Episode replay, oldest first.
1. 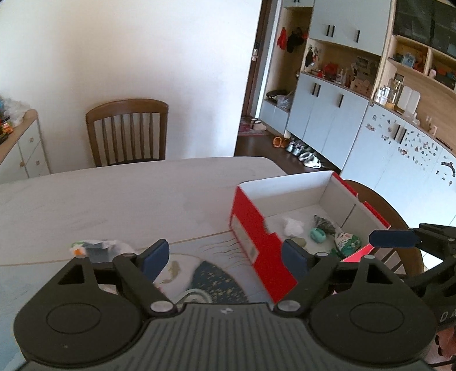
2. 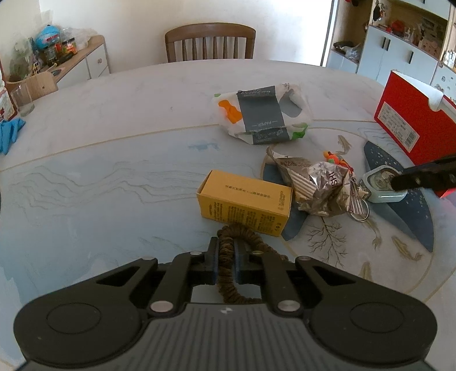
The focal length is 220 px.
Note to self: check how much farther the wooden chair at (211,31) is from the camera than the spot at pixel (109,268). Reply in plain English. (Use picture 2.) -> Subtracting the depth of the spot at pixel (109,268) from that of the wooden chair at (211,31) gives 28.0in.
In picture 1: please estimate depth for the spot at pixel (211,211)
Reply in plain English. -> Measured from the camera, the spot at pixel (211,211) is 18.9in away.
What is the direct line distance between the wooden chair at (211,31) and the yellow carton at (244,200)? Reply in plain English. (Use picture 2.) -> The straight-line distance between the wooden chair at (211,31) and the yellow carton at (244,200) is 41.0in.
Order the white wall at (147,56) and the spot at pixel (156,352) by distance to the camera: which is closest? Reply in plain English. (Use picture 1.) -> From the camera's viewpoint, the closer of the white wall at (147,56) and the spot at pixel (156,352) is the spot at pixel (156,352).
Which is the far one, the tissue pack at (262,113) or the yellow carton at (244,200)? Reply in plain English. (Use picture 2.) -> When the tissue pack at (262,113) and the yellow carton at (244,200) are compared by camera distance, the farther is the tissue pack.
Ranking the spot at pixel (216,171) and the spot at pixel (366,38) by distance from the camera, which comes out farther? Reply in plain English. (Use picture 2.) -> In terms of distance to the camera, between the spot at pixel (216,171) and the spot at pixel (366,38) the larger belongs to the spot at pixel (366,38).
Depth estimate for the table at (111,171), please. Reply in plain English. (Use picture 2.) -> The table at (111,171) appears at a camera distance of 8.7in.
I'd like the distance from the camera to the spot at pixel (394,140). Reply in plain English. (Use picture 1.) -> Relative to the camera, the spot at pixel (394,140) sits at a depth of 55.8in.
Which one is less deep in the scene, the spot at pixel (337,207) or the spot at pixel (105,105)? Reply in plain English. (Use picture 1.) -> Of the spot at pixel (337,207) and the spot at pixel (105,105), the lower depth value goes to the spot at pixel (337,207).
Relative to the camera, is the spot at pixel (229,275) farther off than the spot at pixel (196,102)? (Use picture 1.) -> No.
